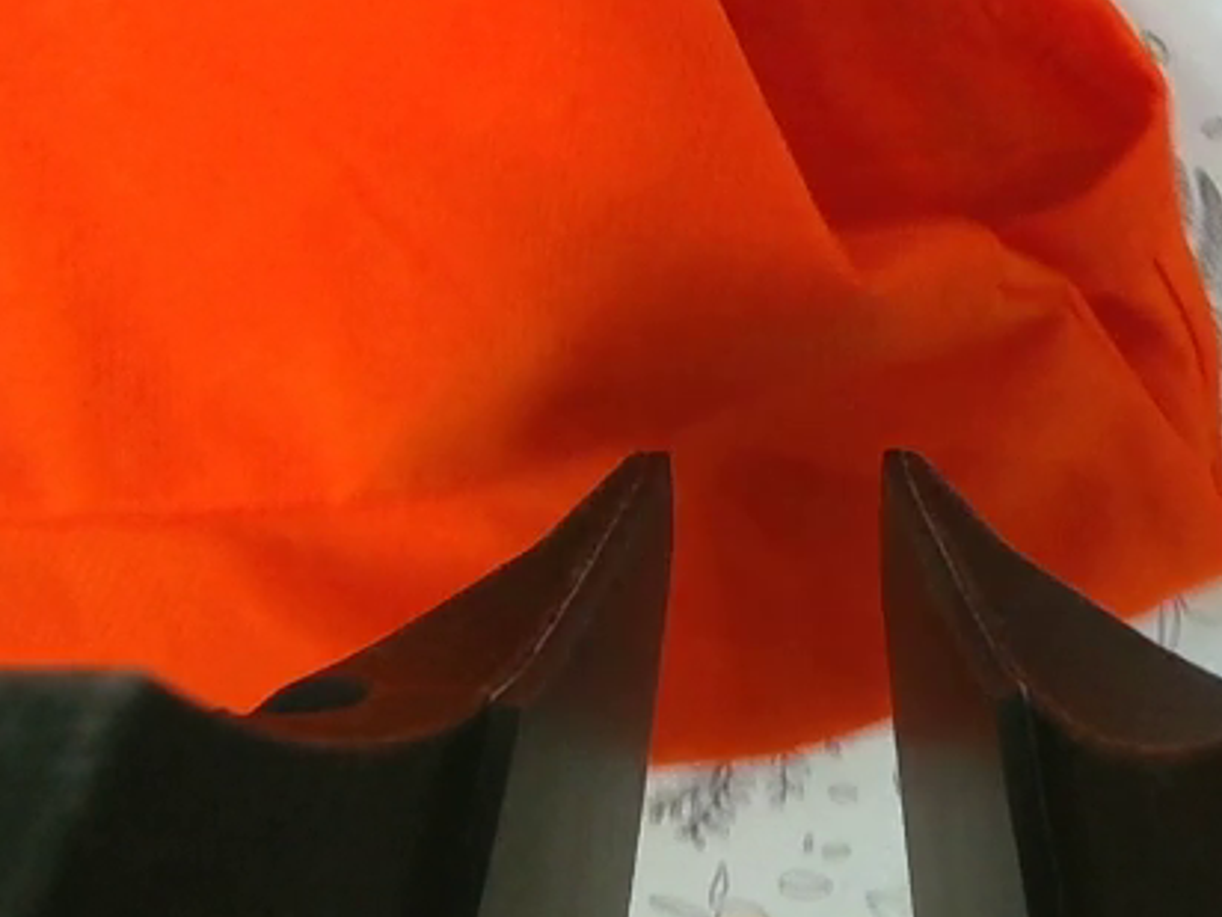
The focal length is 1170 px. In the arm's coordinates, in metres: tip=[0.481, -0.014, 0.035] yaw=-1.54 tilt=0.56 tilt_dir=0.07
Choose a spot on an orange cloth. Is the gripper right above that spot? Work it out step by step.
Orange cloth: at (390, 108)
Where the gripper would land: (778, 430)
Gap right in the image ≈ -0.051 m
Gap up in the image ≈ 0.045 m
Image right, in the arm's axes = (cos(yaw), sin(yaw)) = (cos(-1.54), sin(-1.54)) = (0.031, -1.000)
Image up, in the arm's axes = (-sin(yaw), cos(yaw)) = (1.000, 0.031)
Move = gap right × image right + gap up × image up = -0.051 × (0.031, -1.000) + 0.045 × (1.000, 0.031) = (0.043, 0.052) m
New position = tip + move = (0.481, -0.014) + (0.043, 0.052) = (0.524, 0.038) m
Distance to move = √(0.043² + 0.052²) = 0.067 m
Lined up (within 0.02 m)? 0.067 ≥ 0.02, so no
